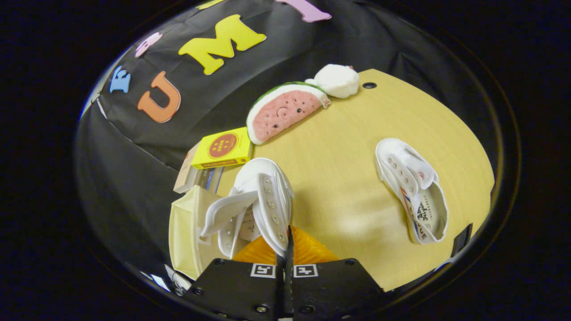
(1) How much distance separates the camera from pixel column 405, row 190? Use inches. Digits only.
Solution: 6.9
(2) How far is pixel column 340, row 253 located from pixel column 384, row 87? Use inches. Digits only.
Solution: 24.5
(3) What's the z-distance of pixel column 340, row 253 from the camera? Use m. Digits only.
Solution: 0.200
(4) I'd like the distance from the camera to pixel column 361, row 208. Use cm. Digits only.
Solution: 23.7
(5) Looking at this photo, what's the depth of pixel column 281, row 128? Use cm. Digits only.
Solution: 45.7
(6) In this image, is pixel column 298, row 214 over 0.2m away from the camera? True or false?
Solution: True.
